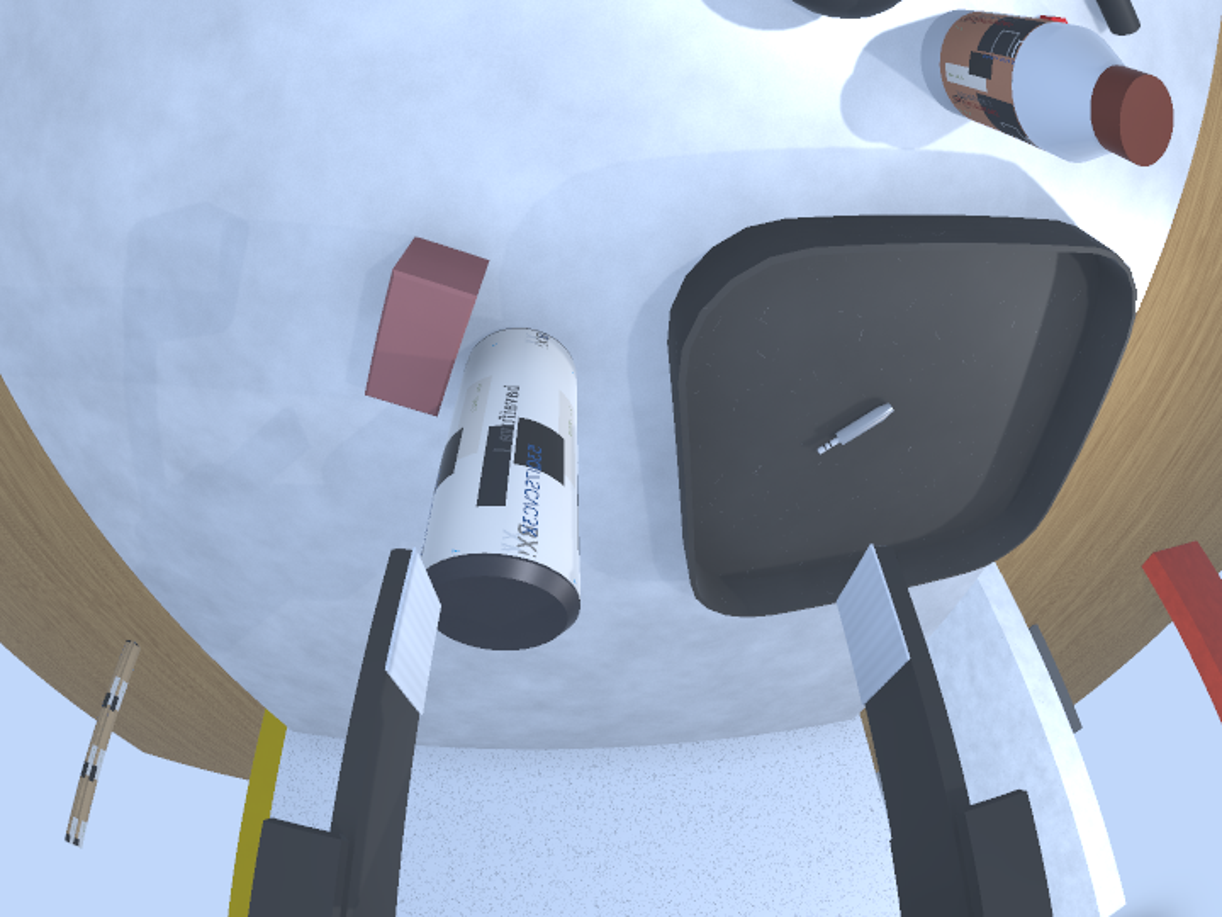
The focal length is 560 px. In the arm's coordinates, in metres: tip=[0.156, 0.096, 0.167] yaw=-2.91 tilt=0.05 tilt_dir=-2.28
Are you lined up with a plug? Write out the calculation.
Plug: at (859, 427)
Going straight down, the gripper lands at: (609, 274)
Offset right in the image ≈ 0.139 m
Offset up in the image ≈ -0.080 m
Image right, in the arm's axes = (cos(yaw), sin(yaw)) = (cos(-2.91), sin(-2.91)) = (-0.973, -0.230)
Image up, in the arm's axes = (-sin(yaw), cos(yaw)) = (0.230, -0.973)
Move = offset right × image right + offset up × image up = 0.139 × (-0.973, -0.230) + (-0.080) × (0.230, -0.973) = (-0.154, 0.046) m
New position = tip + move = (0.156, 0.096) + (-0.154, 0.046) = (0.002, 0.142) m
Distance to move = √((-0.154)² + 0.046²) = 0.161 m
Lined up (within 0.02 m)? 0.161 ≥ 0.02, so no
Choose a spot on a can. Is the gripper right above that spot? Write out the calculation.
Can: at (508, 498)
Going straight down, the gripper lands at: (609, 274)
Offset right in the image ≈ -0.035 m
Offset up in the image ≈ -0.024 m
Image right, in the arm's axes = (cos(yaw), sin(yaw)) = (cos(-2.91), sin(-2.91)) = (-0.973, -0.230)
Image up, in the arm's axes = (-sin(yaw), cos(yaw)) = (0.230, -0.973)
Move = offset right × image right + offset up × image up = -0.035 × (-0.973, -0.230) + (-0.024) × (0.230, -0.973) = (0.029, 0.031) m
New position = tip + move = (0.156, 0.096) + (0.029, 0.031) = (0.185, 0.127) m
Distance to move = √(0.029² + 0.031²) = 0.042 m
Lined up (within 0.02 m)? 0.042 ≥ 0.02, so no
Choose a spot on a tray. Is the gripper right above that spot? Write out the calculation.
Tray: at (856, 345)
Going straight down, the gripper lands at: (609, 274)
Offset right in the image ≈ 0.125 m
Offset up in the image ≈ -0.033 m
Image right, in the arm's axes = (cos(yaw), sin(yaw)) = (cos(-2.91), sin(-2.91)) = (-0.973, -0.230)
Image up, in the arm's axes = (-sin(yaw), cos(yaw)) = (0.230, -0.973)
Move = offset right × image right + offset up × image up = 0.125 × (-0.973, -0.230) + (-0.033) × (0.230, -0.973) = (-0.129, 0.003) m
New position = tip + move = (0.156, 0.096) + (-0.129, 0.003) = (0.027, 0.099) m
Distance to move = √((-0.129)² + 0.003²) = 0.129 m
Lined up (within 0.02 m)? 0.129 ≥ 0.02, so no
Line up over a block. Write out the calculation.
Block: at (423, 325)
Going straight down, the gripper lands at: (609, 274)
Offset right in the image ≈ -0.072 m
Offset up in the image ≈ -0.001 m
Image right, in the arm's axes = (cos(yaw), sin(yaw)) = (cos(-2.91), sin(-2.91)) = (-0.973, -0.230)
Image up, in the arm's axes = (-sin(yaw), cos(yaw)) = (0.230, -0.973)
Move = offset right × image right + offset up × image up = -0.072 × (-0.973, -0.230) + (-0.001) × (0.230, -0.973) = (0.070, 0.018) m
New position = tip + move = (0.156, 0.096) + (0.070, 0.018) = (0.226, 0.114) m
Distance to move = √(0.070² + 0.018²) = 0.072 m
Lined up to begin with (within 0.02 m)? 0.072 ≥ 0.02, so no
